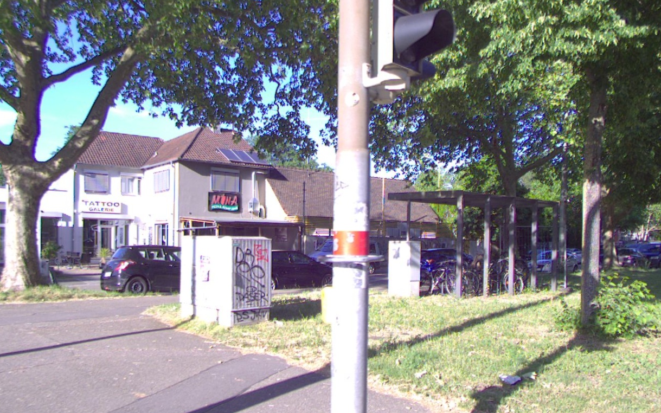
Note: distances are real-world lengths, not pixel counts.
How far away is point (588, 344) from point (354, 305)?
4.33 meters

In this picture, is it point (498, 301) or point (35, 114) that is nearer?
point (498, 301)

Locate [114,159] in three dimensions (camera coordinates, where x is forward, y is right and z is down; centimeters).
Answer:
(3842, -1565, -331)

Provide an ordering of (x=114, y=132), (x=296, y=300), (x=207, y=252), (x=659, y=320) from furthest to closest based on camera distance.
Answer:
1. (x=114, y=132)
2. (x=296, y=300)
3. (x=659, y=320)
4. (x=207, y=252)

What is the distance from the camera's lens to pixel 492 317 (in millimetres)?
9882

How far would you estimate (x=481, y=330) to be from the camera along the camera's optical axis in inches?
338

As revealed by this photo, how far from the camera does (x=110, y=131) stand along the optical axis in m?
42.0

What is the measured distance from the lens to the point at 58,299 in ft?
39.9

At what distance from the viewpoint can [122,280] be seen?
13725 millimetres

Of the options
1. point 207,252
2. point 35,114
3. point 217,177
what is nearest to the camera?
point 207,252

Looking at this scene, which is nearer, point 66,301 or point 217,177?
point 66,301

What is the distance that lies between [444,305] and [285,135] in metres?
10.3

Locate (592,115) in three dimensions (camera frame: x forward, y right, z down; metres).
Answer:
(9.04, 4.19, -1.39)

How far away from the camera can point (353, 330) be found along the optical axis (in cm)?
826

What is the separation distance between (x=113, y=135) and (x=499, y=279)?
34.7 metres

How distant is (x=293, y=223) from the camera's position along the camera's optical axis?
33005 millimetres

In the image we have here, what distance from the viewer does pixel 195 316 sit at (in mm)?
8712

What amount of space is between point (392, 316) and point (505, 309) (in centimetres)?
294

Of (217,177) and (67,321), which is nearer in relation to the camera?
(67,321)

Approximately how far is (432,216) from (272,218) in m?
14.8

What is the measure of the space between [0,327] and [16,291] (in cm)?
476

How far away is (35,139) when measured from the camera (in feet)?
43.9

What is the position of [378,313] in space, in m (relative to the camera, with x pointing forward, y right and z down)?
(9.99, 0.89, 1.92)
